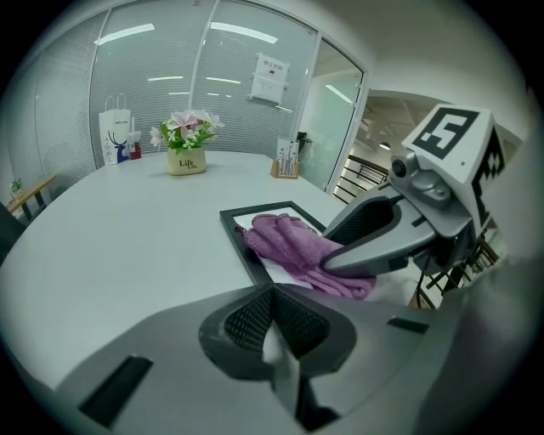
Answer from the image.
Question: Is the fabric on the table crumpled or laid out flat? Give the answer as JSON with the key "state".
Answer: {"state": "crumpled"}

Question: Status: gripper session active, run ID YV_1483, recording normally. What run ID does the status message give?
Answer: The run ID is YV_1483.

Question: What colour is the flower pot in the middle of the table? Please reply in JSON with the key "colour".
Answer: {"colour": "cream"}

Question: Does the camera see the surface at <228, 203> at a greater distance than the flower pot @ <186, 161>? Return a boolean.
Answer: False

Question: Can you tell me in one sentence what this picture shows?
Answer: A gripper holds a purple cloth over a black-framed tray on a white table, with a pot of flowers, a paper bag and glass partitions behind it.

